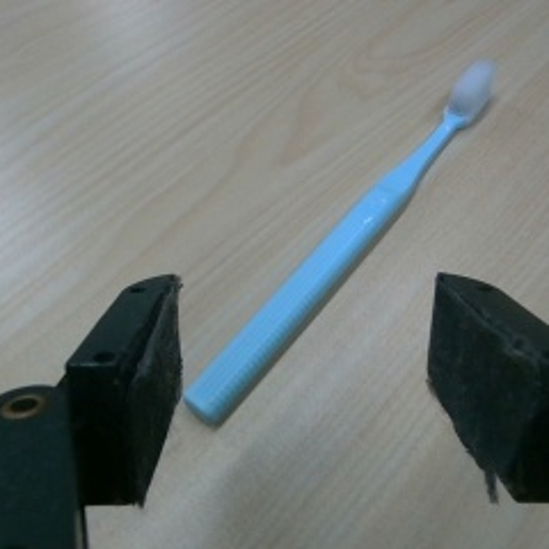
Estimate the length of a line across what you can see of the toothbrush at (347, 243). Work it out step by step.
True span ≈ 1.5 cm
Endpoints: (332, 229), (364, 258)
Span in pixels = √((364 − 332)² + (258 − 229)²) = 43 px
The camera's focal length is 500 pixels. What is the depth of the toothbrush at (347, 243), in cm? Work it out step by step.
Distance = focal length × true span / span in pixels = 500 × 1.5 / 43 = 17.4 cm
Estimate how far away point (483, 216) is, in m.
0.178
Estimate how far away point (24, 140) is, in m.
0.234
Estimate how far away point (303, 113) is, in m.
0.224
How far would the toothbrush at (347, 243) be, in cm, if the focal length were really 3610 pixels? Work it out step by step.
Distance = focal length × true span / span in pixels = 3610 × 1.5 / 43 = 125.9 cm
